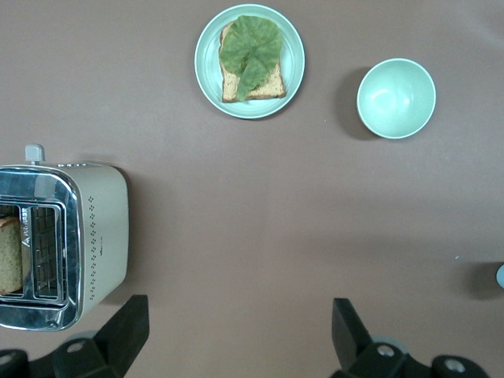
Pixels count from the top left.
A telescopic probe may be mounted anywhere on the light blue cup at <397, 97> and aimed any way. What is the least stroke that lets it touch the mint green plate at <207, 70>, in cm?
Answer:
10.0 cm
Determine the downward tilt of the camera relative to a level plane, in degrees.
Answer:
84°
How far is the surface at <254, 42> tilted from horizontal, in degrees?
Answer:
7°
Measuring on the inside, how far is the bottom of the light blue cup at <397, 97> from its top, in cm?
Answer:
4.1 cm
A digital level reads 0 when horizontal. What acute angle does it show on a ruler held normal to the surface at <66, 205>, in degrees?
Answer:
82°
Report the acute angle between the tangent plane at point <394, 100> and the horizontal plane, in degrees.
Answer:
8°
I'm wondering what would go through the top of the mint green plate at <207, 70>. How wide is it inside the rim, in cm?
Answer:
18.8 cm
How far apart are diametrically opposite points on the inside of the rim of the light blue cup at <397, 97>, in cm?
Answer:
12.1 cm
